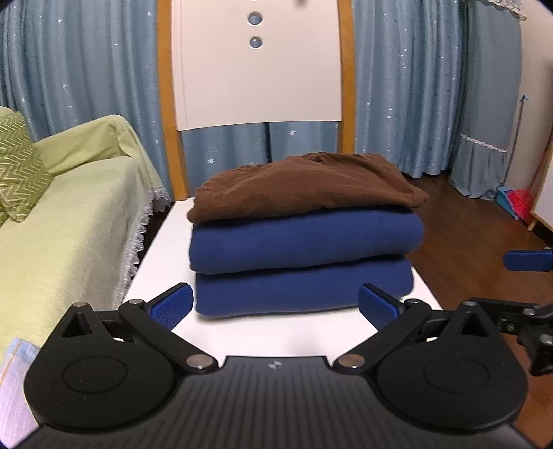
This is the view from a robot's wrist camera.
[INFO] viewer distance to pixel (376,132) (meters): 1.337
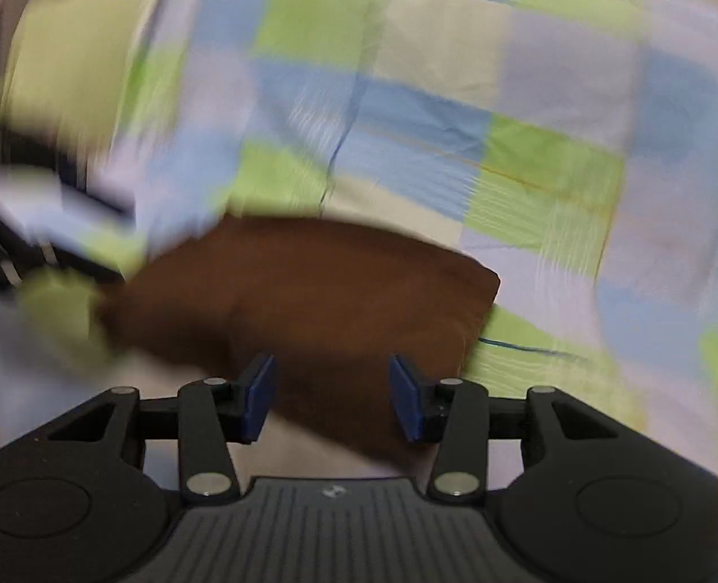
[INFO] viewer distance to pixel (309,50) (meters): 0.485
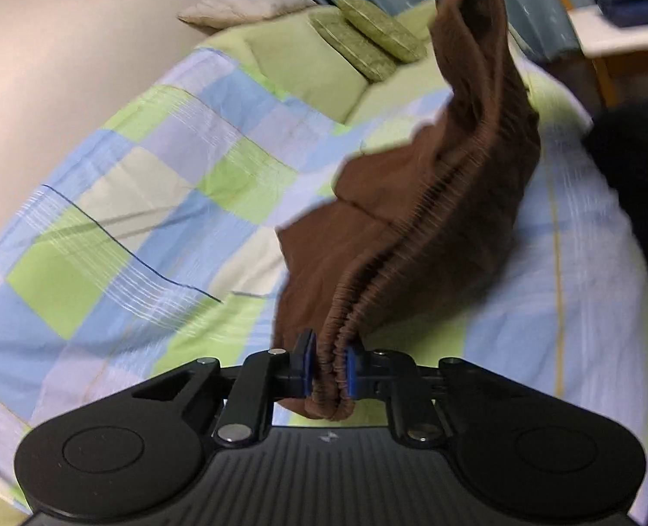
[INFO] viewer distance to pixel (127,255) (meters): 0.431
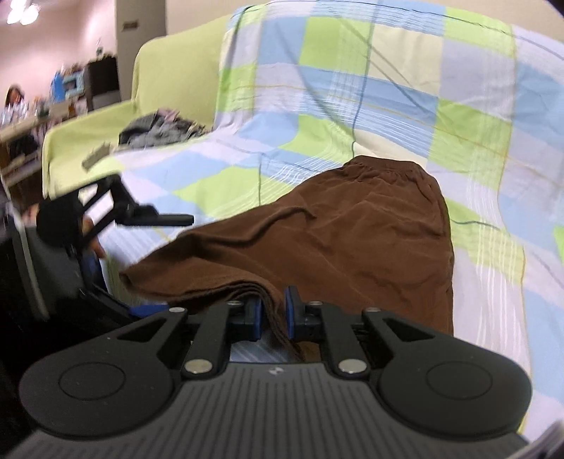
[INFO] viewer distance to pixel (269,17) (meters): 0.538
